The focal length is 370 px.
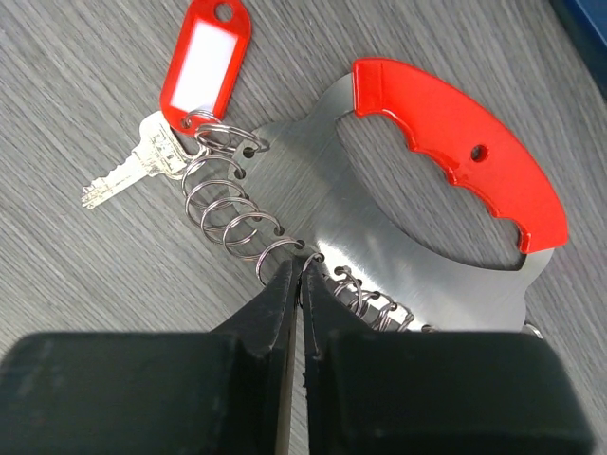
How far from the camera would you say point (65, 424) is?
0.030 meters

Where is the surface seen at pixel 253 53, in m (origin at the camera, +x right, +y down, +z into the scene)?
(-0.018, -0.060, 0.128)

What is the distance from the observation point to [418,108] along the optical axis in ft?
0.443

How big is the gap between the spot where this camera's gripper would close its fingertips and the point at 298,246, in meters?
0.010

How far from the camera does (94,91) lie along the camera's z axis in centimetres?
12.7

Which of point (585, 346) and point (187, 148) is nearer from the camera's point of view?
point (187, 148)

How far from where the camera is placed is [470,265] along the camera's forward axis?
0.161 meters

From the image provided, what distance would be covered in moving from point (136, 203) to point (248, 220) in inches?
1.69

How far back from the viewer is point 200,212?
14.4 centimetres

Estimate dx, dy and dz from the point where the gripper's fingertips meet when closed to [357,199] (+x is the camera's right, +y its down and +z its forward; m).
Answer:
(0.023, -0.029, -0.002)

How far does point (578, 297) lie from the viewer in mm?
172

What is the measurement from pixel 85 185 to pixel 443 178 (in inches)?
5.40

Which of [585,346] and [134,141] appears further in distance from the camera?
[585,346]

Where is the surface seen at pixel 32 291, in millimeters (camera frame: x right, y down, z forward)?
(-108, 26, 146)

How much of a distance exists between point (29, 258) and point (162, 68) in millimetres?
89

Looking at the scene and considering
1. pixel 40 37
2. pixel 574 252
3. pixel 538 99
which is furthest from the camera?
pixel 574 252

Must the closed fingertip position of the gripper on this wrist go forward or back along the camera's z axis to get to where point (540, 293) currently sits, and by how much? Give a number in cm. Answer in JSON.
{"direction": "forward", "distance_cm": 2.0}

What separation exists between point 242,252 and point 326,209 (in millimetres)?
38

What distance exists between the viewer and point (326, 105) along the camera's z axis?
0.443ft

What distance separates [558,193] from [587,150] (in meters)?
0.020

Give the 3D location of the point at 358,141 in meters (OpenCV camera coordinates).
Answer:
(0.021, -0.032, 0.141)

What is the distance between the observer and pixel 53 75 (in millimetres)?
124

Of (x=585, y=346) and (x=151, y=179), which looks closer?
(x=151, y=179)

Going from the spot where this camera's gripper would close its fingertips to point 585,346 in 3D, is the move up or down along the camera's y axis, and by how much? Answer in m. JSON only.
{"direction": "down", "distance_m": 0.041}

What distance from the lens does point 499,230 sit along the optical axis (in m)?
0.158

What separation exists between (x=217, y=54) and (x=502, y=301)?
0.154 meters

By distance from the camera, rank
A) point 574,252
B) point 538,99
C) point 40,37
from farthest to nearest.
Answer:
point 574,252, point 538,99, point 40,37
